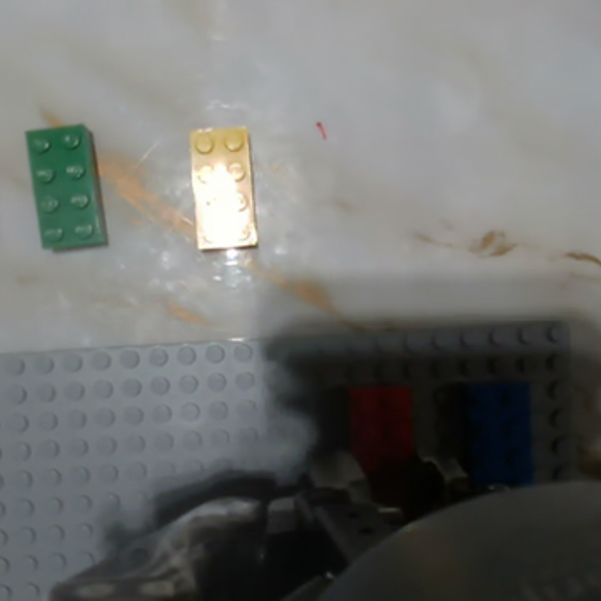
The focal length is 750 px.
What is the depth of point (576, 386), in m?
0.216
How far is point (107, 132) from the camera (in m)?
0.213
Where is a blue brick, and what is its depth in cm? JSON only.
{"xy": [501, 429], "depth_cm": 20.5}
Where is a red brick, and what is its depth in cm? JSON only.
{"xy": [384, 423], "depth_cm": 20.8}
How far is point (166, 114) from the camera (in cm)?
21.3
